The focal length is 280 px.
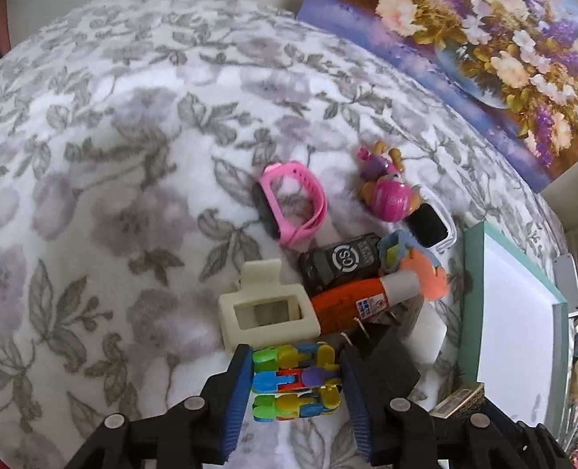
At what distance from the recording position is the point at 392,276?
157 mm

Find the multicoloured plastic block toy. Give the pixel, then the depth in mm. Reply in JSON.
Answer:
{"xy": [295, 381], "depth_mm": 102}

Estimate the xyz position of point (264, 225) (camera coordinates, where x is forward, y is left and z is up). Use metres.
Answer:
(0.192, 0.017, 0.007)

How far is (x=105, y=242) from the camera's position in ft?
0.51

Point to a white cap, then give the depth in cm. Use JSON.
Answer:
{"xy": [400, 287], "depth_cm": 15.4}

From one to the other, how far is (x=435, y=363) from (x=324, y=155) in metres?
0.20

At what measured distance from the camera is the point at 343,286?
0.16 metres

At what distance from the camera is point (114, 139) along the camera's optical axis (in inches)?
7.35

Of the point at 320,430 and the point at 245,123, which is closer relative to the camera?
the point at 320,430

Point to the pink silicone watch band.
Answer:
(291, 204)

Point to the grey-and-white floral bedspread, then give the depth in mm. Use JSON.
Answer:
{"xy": [79, 215], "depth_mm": 155}

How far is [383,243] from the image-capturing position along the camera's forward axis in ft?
0.64

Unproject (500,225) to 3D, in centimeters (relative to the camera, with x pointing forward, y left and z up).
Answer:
(29.9, -29.2, 2.6)

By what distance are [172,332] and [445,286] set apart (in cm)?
20.5

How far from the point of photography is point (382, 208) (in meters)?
0.21

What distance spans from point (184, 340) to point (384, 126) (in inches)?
11.12

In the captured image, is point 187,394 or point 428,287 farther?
point 428,287

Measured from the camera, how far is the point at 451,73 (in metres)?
0.35

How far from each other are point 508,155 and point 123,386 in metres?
0.65

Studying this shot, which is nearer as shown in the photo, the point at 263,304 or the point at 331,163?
the point at 263,304

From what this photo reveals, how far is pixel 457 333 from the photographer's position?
20.6 cm
